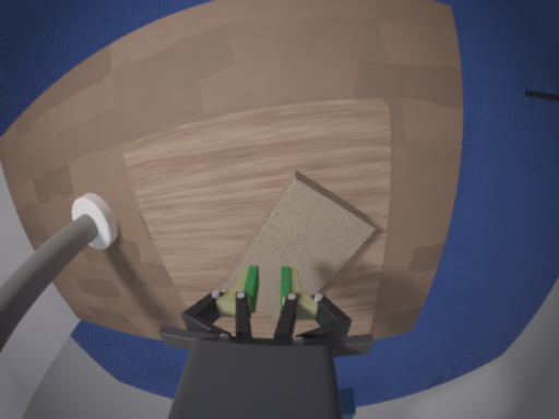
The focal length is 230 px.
Check whether the distance from the camera to the point at (240, 132) exceeds 10 centimetres. Return JSON. Answer: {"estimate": true}
Which one is deeper in the image, the point at (399, 199) or the point at (260, 109)? Return JSON. Answer: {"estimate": "point at (399, 199)"}
How far is the point at (260, 109) from the box seen at (301, 240) in cm? No need to be exact. Return JSON. Answer: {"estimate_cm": 14}
depth from camera for the point at (413, 340)
Report lengths in cm. No need to be exact. Return JSON. Answer: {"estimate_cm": 183}
What's the 3D distance the point at (348, 50) to the point at (413, 340) in cm? No need to be exact. Return JSON. Answer: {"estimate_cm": 262}
Report the depth value at the box seen at (301, 240). Report lengths in cm. No need to be exact. Return JSON. Answer: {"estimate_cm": 24}
